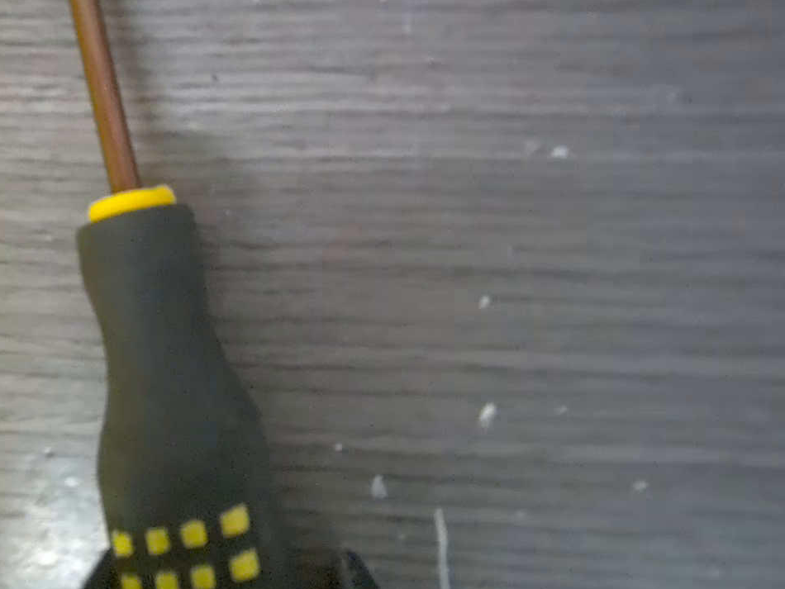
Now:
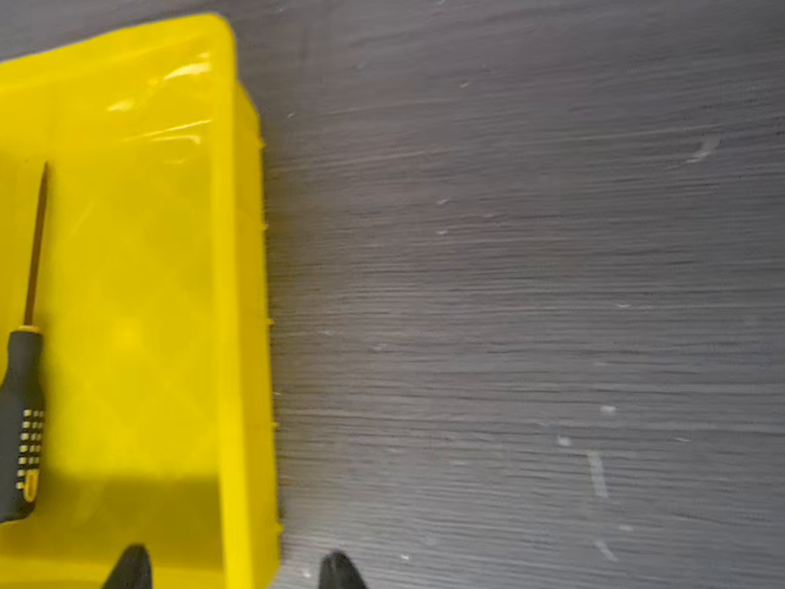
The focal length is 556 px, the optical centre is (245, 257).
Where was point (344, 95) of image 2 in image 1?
out of view
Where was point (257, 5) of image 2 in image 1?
out of view
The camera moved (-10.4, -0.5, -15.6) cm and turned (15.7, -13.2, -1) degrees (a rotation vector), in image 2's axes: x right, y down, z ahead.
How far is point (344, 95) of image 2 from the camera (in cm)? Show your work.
In image 1: out of view, so can't triangulate
Depth: about 29.3 cm
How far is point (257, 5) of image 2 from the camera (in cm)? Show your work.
In image 1: out of view, so can't triangulate
Depth: about 32.5 cm
